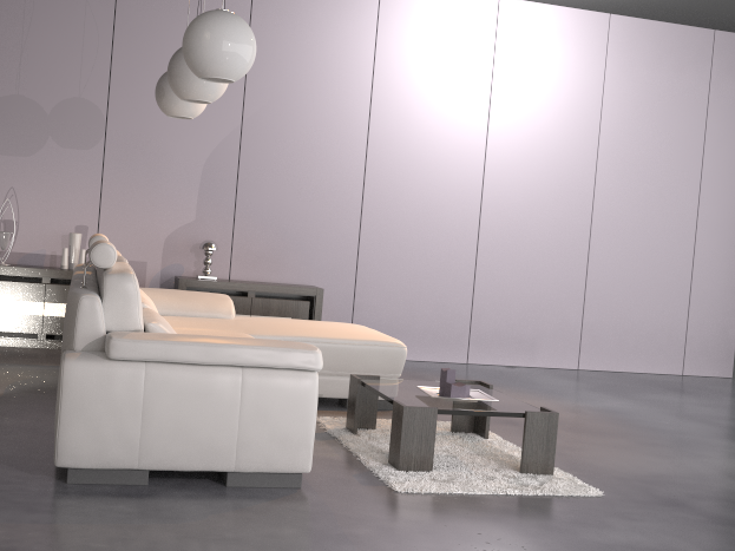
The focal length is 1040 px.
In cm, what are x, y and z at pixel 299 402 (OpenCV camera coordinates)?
(-25, 47, 388)

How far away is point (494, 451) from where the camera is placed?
491 cm

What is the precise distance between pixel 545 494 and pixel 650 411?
112 inches

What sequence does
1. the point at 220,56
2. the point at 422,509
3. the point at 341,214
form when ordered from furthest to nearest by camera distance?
the point at 341,214 → the point at 220,56 → the point at 422,509

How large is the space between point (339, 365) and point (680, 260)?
436cm

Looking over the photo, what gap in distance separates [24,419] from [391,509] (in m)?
1.96

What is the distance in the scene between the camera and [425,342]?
8462mm

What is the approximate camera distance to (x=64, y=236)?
7.69m

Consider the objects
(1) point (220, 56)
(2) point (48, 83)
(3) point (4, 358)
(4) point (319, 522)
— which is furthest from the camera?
(2) point (48, 83)

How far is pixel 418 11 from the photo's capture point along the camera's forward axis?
8.29 m

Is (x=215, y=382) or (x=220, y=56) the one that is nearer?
(x=215, y=382)

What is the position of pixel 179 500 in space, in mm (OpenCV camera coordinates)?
(-648, 778, 3613)

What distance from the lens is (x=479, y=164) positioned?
27.9ft

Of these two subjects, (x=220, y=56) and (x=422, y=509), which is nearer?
(x=422, y=509)

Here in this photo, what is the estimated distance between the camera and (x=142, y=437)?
373cm

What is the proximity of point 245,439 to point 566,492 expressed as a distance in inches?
52.1

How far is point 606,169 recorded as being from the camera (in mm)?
8797

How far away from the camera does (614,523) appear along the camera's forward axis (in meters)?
3.81

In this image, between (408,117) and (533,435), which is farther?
(408,117)

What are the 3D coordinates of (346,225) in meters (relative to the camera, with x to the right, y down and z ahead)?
(-0.17, -0.39, 8.24)

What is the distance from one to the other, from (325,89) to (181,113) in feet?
7.75

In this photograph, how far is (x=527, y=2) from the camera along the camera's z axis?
336 inches

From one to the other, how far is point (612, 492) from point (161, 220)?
4579 millimetres
